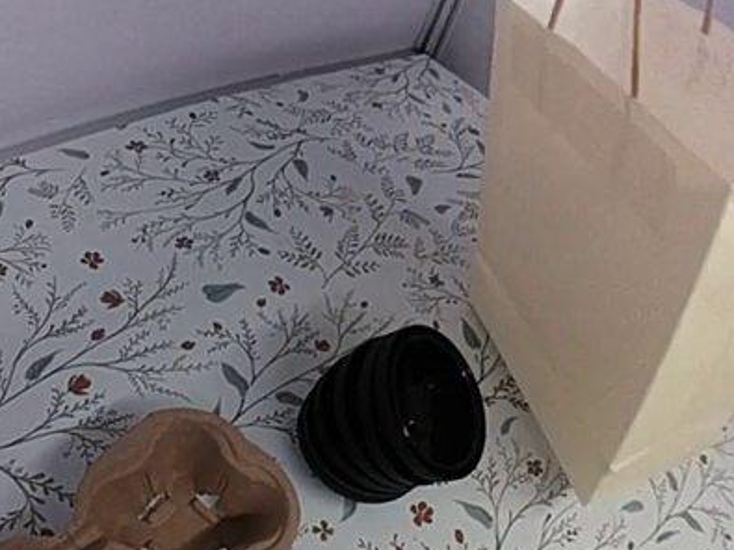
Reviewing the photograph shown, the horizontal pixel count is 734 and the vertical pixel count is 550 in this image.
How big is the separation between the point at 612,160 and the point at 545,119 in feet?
0.20

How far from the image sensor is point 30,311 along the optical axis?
0.39 meters

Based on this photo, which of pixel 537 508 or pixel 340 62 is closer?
pixel 537 508

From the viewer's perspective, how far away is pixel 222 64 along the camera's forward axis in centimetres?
64.9

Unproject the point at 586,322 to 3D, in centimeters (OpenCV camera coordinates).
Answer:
(12.1, 2.6, 33.6)

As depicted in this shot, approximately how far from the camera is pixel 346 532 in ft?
1.19

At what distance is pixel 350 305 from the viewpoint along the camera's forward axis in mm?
492

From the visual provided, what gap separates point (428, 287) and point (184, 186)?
225 millimetres

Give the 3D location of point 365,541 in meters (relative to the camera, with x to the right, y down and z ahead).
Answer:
(0.001, 0.161, 0.361)

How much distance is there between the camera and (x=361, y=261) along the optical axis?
530 millimetres

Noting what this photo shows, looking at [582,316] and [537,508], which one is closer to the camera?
[582,316]

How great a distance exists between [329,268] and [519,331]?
16.9 cm

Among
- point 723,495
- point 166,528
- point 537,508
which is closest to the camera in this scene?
point 166,528

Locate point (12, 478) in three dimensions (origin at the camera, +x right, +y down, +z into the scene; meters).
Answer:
(-0.200, 0.116, 0.308)

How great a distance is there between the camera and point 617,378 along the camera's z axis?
319 millimetres

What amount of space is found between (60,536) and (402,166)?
0.49 metres

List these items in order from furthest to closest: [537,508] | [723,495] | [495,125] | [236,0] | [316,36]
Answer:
[316,36], [236,0], [723,495], [537,508], [495,125]

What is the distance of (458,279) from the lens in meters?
0.56

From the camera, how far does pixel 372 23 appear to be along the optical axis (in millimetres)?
810

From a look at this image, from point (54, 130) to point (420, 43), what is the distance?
1.913 feet

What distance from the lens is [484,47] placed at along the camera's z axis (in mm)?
885

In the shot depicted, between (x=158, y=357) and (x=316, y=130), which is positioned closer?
(x=158, y=357)

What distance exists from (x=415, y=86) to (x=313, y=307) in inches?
16.86
